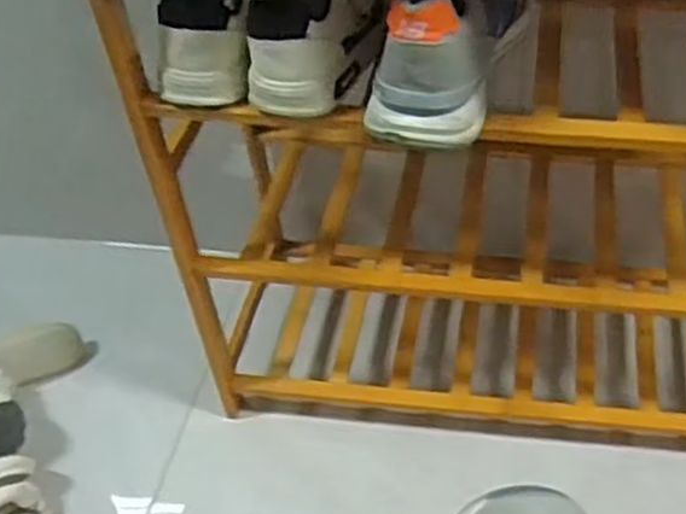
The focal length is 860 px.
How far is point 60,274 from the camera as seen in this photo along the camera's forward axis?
4.238 feet

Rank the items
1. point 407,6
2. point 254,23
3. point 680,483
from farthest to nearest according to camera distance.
point 680,483
point 254,23
point 407,6

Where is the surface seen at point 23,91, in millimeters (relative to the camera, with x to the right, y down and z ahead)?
(-414, -218, 1195)

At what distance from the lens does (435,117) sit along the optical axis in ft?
2.118

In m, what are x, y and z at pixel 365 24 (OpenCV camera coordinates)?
(0.020, -0.195, 0.729)

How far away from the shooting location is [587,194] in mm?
925

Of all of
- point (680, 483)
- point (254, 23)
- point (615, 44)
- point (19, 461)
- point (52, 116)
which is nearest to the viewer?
point (254, 23)

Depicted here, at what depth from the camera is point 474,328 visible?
1.026m

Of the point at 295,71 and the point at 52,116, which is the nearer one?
the point at 295,71

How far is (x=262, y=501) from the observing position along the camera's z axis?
95.5 cm

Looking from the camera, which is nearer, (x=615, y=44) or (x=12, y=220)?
(x=615, y=44)

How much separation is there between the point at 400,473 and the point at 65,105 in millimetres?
660

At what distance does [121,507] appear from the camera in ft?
3.204

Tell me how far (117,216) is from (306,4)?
2.139 ft

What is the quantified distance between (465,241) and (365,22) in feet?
0.872

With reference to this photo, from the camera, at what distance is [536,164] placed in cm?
94.1

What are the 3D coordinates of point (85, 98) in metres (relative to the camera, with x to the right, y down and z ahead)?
(-0.332, -0.207, 1.177)

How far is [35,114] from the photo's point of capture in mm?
1207

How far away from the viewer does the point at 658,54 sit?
0.748 metres

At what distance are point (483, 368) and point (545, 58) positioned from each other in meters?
0.435

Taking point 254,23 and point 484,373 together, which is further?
point 484,373

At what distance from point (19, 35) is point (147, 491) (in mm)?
592

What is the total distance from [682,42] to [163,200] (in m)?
0.493
